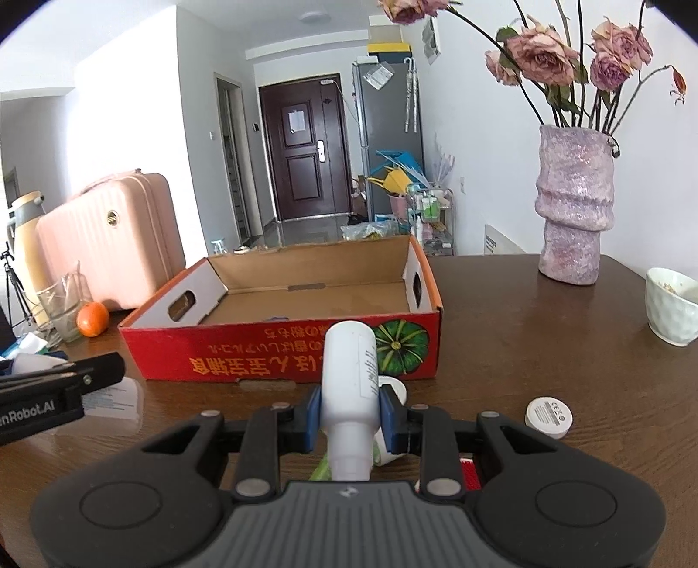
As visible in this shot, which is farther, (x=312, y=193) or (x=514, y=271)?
(x=312, y=193)

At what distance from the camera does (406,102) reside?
2375 millimetres

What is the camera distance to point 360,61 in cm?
220.6

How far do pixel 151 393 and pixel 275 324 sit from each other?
0.575 ft

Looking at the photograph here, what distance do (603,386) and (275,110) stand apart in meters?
4.83

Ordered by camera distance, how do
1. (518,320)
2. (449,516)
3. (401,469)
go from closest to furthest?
(449,516), (401,469), (518,320)

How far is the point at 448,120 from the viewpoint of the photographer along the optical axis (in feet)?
5.46

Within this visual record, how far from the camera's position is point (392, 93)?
2.34m

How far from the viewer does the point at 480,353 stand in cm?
30.6

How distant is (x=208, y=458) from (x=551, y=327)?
37.4 centimetres

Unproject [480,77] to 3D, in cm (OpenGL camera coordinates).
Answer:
(55.8, 101.7, -103.1)

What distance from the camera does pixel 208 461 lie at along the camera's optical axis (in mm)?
69

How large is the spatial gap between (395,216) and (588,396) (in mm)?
2589

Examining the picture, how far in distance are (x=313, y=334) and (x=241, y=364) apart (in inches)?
3.17

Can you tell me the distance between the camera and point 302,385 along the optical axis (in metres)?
0.29

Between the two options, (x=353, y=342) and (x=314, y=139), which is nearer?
(x=353, y=342)

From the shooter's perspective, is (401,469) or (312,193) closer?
(401,469)

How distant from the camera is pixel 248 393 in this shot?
0.954 ft

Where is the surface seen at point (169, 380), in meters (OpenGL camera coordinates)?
(-0.199, -0.071, -0.314)

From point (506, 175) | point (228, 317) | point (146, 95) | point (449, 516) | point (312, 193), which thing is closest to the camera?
point (449, 516)

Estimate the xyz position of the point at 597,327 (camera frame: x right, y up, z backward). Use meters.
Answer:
(0.304, -0.014, -0.315)

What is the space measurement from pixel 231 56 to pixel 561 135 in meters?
4.17

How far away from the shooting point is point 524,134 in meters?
0.84
